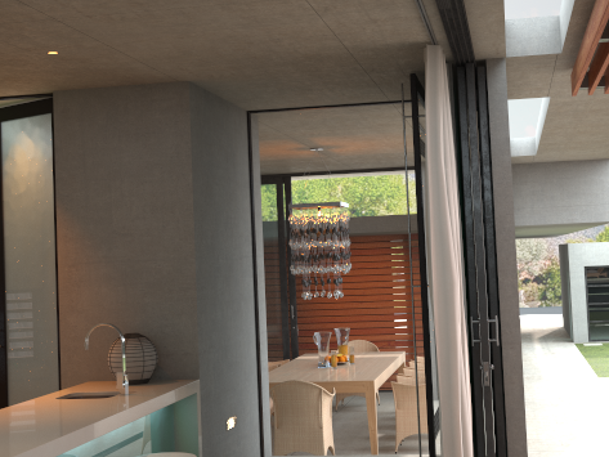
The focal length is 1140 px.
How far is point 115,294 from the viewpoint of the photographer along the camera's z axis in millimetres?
7902

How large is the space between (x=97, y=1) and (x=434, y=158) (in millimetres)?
2349

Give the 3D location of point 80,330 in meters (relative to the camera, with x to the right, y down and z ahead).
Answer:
(-1.56, 0.71, 7.94)

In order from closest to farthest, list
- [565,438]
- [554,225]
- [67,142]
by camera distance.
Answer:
1. [67,142]
2. [565,438]
3. [554,225]

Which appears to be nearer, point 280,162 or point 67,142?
point 67,142

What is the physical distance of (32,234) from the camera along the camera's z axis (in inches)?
332

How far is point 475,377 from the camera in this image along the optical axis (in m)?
7.42

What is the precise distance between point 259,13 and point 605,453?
7.05 meters

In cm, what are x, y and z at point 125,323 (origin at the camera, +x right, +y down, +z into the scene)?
(-124, 66, 788)

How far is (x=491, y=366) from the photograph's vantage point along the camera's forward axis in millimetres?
7298

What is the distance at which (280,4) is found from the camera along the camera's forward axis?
5.59m

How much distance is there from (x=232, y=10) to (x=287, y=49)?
1.17 metres

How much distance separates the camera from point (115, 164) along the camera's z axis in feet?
26.0

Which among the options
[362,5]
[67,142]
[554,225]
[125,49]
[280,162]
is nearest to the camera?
[362,5]

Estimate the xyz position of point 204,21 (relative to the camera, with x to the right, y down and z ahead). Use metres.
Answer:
(-0.53, -1.08, 5.90)

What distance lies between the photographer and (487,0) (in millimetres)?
5719

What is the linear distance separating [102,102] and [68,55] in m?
1.25

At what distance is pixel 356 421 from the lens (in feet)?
45.2

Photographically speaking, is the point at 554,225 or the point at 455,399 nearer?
the point at 455,399

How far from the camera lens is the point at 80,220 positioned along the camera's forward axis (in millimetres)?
7963

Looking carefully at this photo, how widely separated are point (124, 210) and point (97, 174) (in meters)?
0.33

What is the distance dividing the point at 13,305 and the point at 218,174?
1839mm

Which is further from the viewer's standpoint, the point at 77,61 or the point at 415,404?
the point at 415,404
